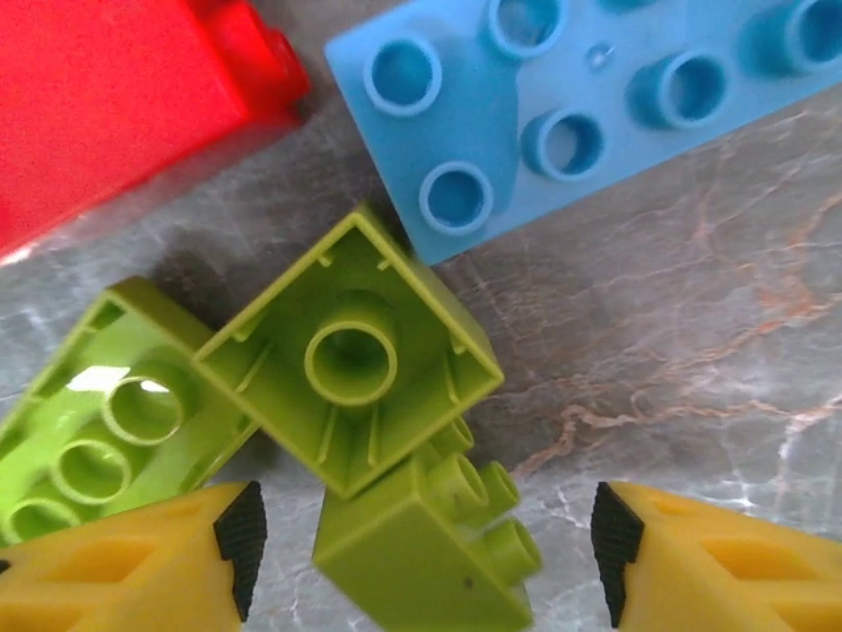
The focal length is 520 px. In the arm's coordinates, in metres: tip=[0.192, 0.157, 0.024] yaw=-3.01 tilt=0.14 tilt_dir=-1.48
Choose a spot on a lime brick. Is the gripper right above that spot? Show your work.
Lime brick: at (420, 560)
Where the gripper would land: (428, 505)
Error right in the image ≈ -0.001 m
Error up in the image ≈ 0.005 m (measured in the arm's xy plane; from this camera angle, the point appears below the landing spot)
Image right, in the arm's axes = (cos(yaw), sin(yaw)) = (cos(-3.01), sin(-3.01)) = (-0.991, -0.131)
Image up, in the arm's axes = (-sin(yaw), cos(yaw)) = (0.131, -0.991)
Move = error right * image right + error up * image up = -0.001 * (-0.991, -0.131) + 0.005 * (0.131, -0.991) = (0.002, -0.005) m
Goal = tip + move = (0.192, 0.157) + (0.002, -0.005) = (0.194, 0.152) m
Length of the move = sqrt(0.002^2 + (-0.005)^2) = 0.005 m
Lined up (within 0.02 m)? 0.005 < 0.02, so yes
